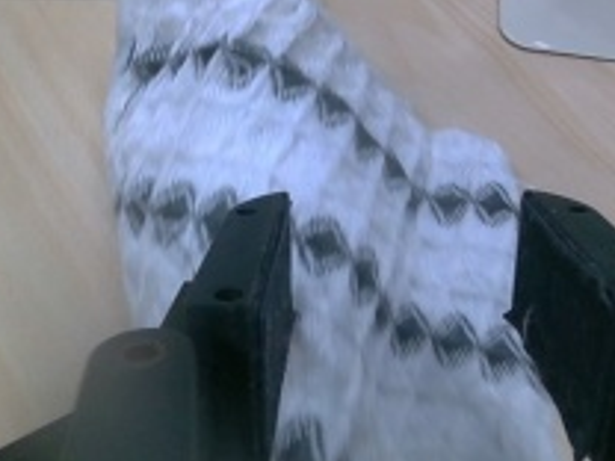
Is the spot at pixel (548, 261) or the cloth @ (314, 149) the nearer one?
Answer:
the spot at pixel (548, 261)
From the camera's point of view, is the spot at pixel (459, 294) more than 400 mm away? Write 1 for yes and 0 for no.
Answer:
0
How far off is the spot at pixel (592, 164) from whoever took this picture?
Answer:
174 mm
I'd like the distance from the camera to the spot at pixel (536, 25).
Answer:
201 mm
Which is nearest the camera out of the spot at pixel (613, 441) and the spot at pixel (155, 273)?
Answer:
the spot at pixel (613, 441)
